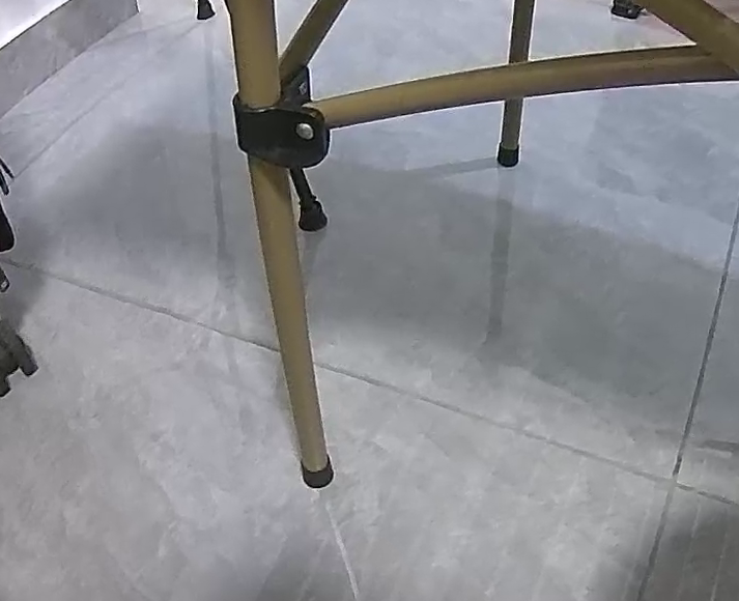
> Work out how much farther the surface at (x=532, y=248) lies from the camera than the surface at (x=431, y=574) does. I need it in cm. Just the number.
21.7
> how far the surface at (x=637, y=555) from the surface at (x=281, y=65)
I need it in cm. Just the number.
39.8
> distance camera the surface at (x=92, y=0)
I need it in cm. Just the number.
109.6
> Checking: how far is the surface at (x=533, y=519) from my camera right now (cm)? Just the number.
52.9
